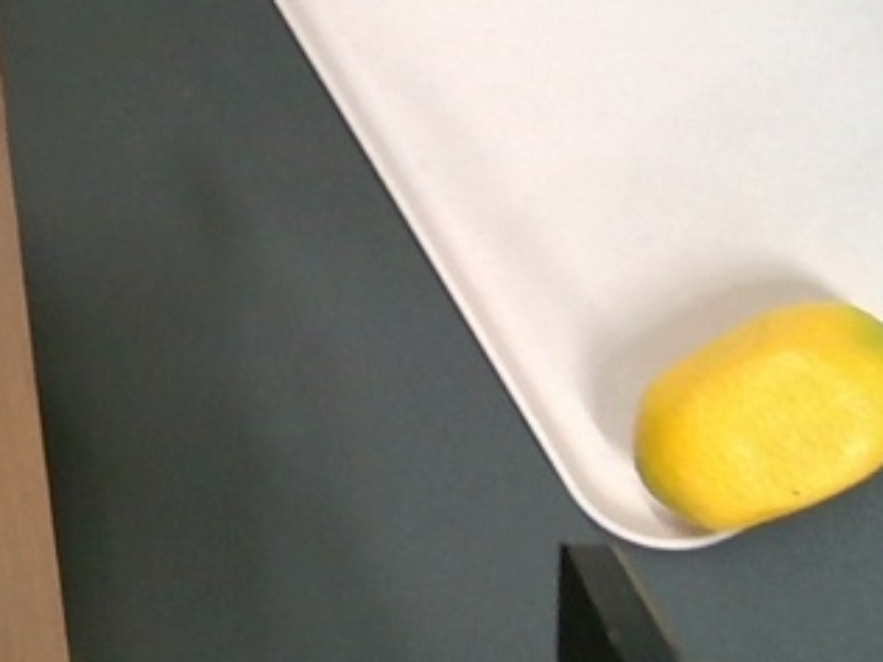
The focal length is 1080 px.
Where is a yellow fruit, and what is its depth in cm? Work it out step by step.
Position in the image: (767, 423)
Endpoints: (735, 328), (820, 498)
Apparent size = sqrt((820 - 735)^2 + (498 - 328)^2) = 190 px
True size ≈ 5.1 cm
Depth = focal length * true size / apparent size = 1080 * 5.1 / 190 = 29.0 cm
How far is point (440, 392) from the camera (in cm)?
36.5
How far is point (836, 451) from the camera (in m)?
0.290
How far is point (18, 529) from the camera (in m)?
0.231
